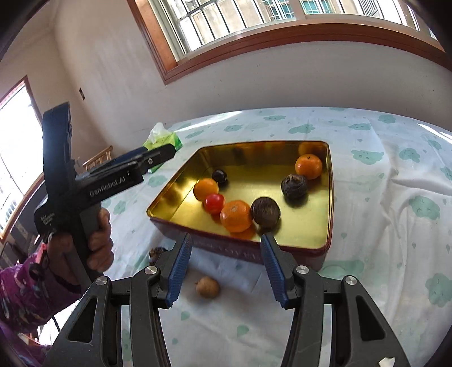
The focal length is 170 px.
Given the round brown fruit seen at (x=208, y=287) and the dark wrinkled fruit seen at (x=265, y=212), the object that is smaller in reality is the round brown fruit.
In image terms, the vertical direction the round brown fruit seen at (x=208, y=287) must move to reach the dark wrinkled fruit seen at (x=265, y=212) is up.
